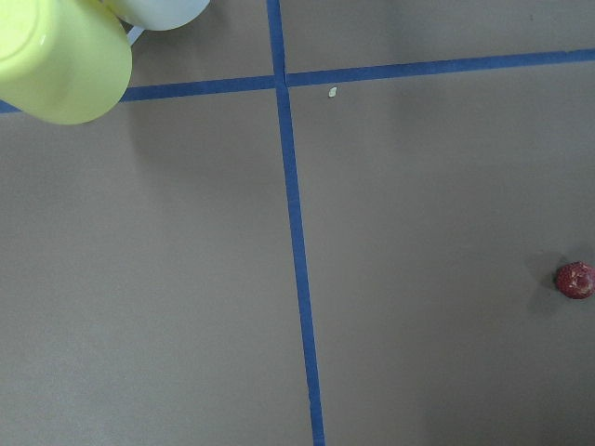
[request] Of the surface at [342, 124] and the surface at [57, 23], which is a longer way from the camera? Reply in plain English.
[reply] I think the surface at [342, 124].
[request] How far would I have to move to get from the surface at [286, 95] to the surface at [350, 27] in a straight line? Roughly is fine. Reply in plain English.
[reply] 7 cm
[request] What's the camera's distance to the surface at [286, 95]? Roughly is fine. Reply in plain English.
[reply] Around 34 cm.
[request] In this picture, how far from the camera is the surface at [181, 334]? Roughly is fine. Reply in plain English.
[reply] It's roughly 35 cm from the lens.
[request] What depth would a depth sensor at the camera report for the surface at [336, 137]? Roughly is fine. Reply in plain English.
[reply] The camera is 34 cm from the surface at [336, 137].
